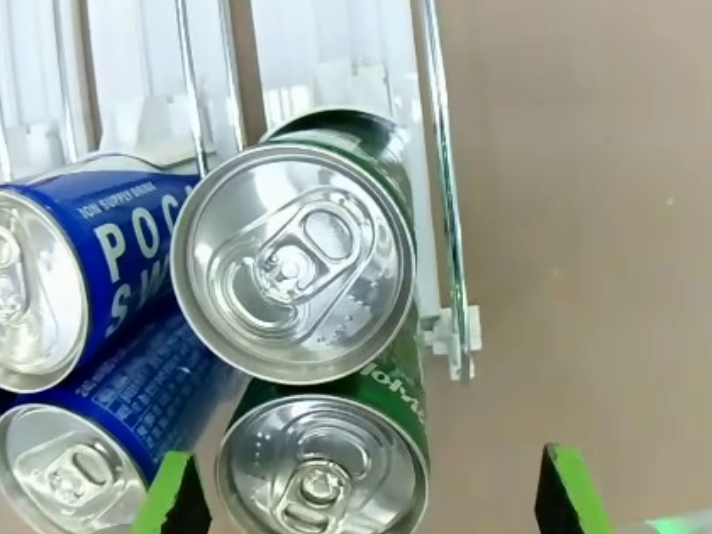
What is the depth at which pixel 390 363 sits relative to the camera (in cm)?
15.7

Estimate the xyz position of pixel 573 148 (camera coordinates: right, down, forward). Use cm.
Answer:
(9.3, -5.1, 24.9)

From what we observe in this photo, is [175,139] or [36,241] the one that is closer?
[36,241]

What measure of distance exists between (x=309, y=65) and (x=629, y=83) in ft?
0.447

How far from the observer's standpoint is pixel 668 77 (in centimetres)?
23.6

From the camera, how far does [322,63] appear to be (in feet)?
0.793

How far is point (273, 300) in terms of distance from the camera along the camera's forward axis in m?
0.126

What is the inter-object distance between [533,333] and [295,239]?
0.181 metres

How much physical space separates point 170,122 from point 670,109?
217mm

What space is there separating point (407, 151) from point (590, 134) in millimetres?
80

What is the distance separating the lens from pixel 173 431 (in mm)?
166

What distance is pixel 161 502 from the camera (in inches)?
4.47

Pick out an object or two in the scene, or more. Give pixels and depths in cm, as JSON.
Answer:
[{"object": "blue cans", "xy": [14, 290], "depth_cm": 13.2}]

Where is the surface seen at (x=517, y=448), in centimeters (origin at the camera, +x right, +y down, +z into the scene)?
(8.0, 9.1, 29.2)

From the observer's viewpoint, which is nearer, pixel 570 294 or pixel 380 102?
pixel 380 102

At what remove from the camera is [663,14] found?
229 millimetres

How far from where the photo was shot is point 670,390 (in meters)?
0.277

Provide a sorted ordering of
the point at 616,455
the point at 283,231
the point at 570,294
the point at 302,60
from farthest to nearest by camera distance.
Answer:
1. the point at 616,455
2. the point at 570,294
3. the point at 302,60
4. the point at 283,231
